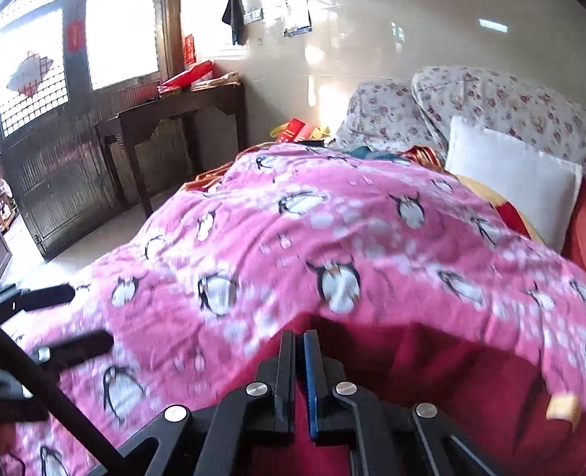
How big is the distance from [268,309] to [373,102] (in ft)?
2.612

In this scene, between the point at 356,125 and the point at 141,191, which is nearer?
the point at 356,125

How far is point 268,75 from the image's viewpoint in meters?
1.358

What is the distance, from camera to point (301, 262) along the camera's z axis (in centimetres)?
21.2

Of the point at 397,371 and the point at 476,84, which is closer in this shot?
the point at 397,371

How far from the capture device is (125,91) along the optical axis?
1.601 meters

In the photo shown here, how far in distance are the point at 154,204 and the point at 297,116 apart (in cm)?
145.5

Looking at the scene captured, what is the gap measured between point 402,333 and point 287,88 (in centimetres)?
149.9

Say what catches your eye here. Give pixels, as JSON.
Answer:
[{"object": "small yellow tag", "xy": [564, 405]}]

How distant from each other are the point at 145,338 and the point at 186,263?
100mm

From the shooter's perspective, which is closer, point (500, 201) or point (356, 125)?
point (500, 201)

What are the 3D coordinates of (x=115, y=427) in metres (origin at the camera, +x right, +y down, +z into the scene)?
(-0.153, 0.153, 0.137)

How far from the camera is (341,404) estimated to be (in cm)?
6.7

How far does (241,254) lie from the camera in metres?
0.237

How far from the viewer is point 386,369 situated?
0.463 feet

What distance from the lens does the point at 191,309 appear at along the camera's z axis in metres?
0.225

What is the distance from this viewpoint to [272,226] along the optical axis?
0.827 feet

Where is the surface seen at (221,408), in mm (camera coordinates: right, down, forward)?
(-21, 49, 61)
